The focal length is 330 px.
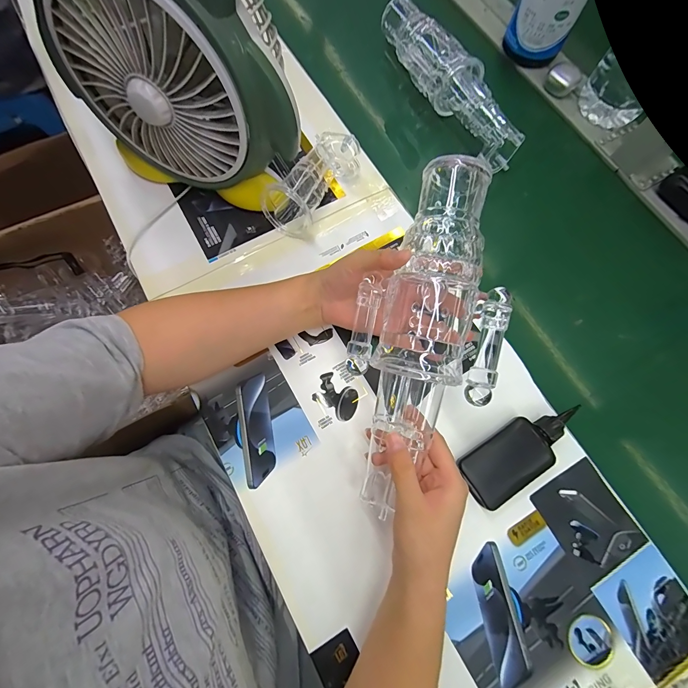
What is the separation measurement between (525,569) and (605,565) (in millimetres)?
80

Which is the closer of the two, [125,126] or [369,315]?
[369,315]

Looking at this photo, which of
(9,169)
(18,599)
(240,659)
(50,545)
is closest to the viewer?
(18,599)

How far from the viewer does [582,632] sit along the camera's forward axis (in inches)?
12.24

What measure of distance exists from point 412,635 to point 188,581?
0.173 meters

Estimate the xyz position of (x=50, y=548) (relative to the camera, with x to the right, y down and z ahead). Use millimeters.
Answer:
(-164, 115, 185)

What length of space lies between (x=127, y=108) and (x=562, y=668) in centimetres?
68.6

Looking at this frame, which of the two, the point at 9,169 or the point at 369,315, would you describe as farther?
the point at 9,169

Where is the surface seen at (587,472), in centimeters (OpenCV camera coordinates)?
(25.5, 13.6, 35.0)

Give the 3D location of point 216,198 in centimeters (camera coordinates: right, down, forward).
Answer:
(-16.5, -18.8, 43.2)

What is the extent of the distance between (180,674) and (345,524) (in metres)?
0.166

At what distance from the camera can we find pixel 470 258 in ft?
0.875

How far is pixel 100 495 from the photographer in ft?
0.832

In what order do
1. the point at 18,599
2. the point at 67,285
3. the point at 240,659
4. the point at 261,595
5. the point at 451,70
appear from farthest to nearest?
the point at 67,285 > the point at 451,70 > the point at 261,595 > the point at 240,659 > the point at 18,599

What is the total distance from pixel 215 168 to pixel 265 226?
0.082 meters

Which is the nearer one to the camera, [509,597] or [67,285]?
[509,597]

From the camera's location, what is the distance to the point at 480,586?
1.051 ft

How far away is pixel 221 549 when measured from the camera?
0.325 metres

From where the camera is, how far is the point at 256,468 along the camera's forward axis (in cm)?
34.4

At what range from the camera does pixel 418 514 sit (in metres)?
0.251

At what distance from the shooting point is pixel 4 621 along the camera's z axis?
15.6 cm

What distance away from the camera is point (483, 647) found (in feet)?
1.002

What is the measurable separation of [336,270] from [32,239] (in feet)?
2.019
